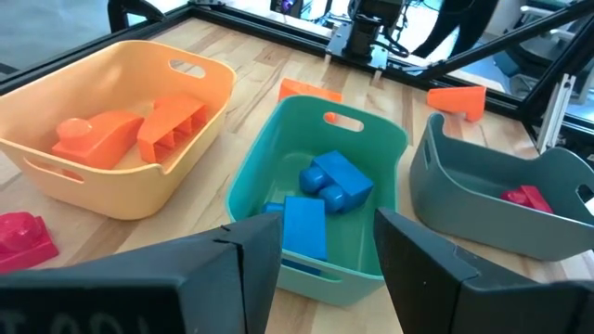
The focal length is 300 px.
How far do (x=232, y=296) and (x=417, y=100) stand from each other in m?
0.599

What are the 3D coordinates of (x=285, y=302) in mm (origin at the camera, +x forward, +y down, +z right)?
(251, 112, -12)

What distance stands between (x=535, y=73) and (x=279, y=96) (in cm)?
231.6

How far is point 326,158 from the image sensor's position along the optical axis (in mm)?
347

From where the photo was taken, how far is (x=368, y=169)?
1.219ft

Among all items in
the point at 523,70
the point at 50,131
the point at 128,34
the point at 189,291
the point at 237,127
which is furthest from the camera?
the point at 523,70

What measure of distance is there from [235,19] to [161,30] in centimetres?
16.3

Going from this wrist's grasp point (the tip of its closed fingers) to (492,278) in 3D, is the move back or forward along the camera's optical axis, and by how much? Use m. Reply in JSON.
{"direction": "back", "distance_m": 0.052}

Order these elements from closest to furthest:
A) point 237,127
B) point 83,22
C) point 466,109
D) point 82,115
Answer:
point 82,115 → point 237,127 → point 466,109 → point 83,22

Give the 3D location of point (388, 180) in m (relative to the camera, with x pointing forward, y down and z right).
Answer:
(0.332, 0.012, 0.098)

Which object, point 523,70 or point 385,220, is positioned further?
point 523,70

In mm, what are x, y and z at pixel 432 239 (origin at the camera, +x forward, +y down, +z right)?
(77, 18, 34)

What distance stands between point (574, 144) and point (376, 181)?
54.5cm

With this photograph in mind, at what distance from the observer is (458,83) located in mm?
629

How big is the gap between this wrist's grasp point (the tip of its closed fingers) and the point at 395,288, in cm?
3.3

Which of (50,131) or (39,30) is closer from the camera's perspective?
(50,131)

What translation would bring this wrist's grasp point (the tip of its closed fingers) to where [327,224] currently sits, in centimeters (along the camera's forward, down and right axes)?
(20.8, 3.8, 1.9)

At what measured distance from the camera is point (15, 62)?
1745mm

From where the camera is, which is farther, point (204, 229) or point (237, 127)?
point (237, 127)

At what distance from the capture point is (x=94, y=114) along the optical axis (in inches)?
12.86

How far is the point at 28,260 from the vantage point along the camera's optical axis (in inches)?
8.92

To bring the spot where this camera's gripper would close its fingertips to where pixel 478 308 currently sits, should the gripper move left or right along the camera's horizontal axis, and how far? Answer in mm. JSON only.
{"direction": "right", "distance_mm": 21}

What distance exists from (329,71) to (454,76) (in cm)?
28.3

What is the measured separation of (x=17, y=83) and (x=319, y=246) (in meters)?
0.395

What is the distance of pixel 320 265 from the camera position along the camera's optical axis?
0.200 metres

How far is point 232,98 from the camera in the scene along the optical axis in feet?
1.493

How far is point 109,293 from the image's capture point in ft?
0.114
